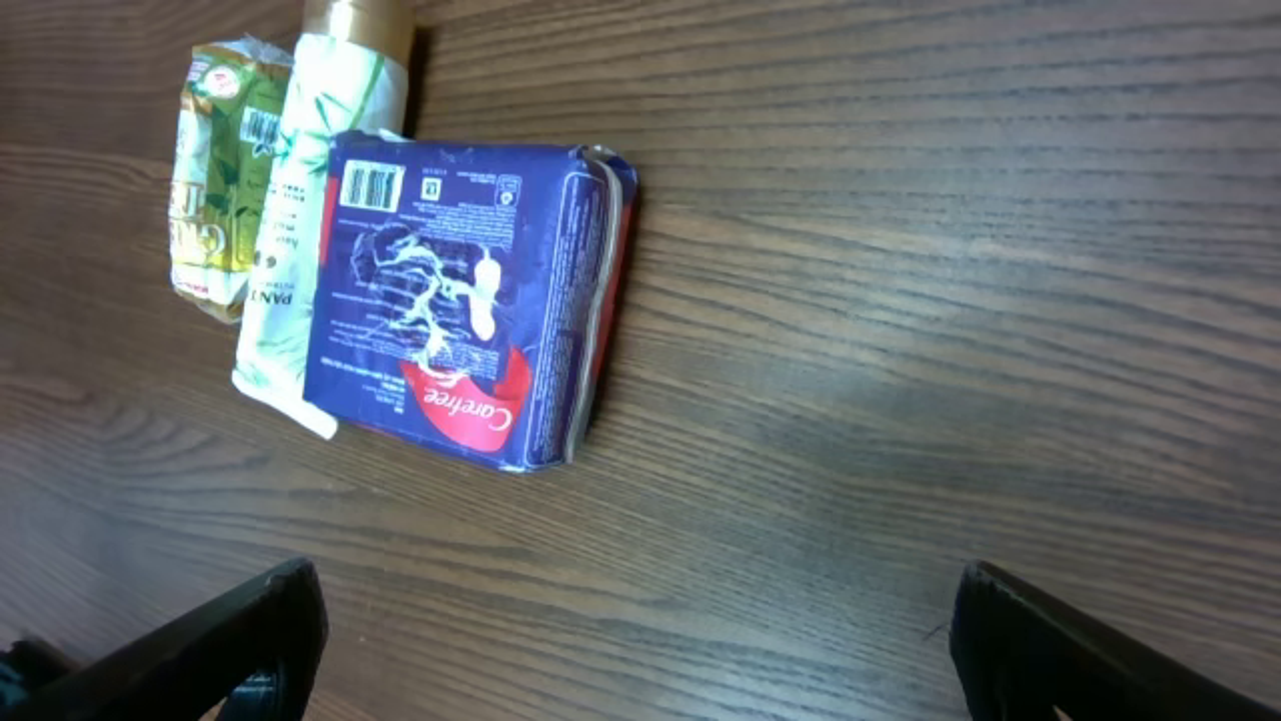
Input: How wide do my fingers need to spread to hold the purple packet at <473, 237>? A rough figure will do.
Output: 12 centimeters
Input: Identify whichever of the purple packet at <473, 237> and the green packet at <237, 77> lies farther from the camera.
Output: The green packet
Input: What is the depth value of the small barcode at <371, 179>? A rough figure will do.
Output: 26 centimeters
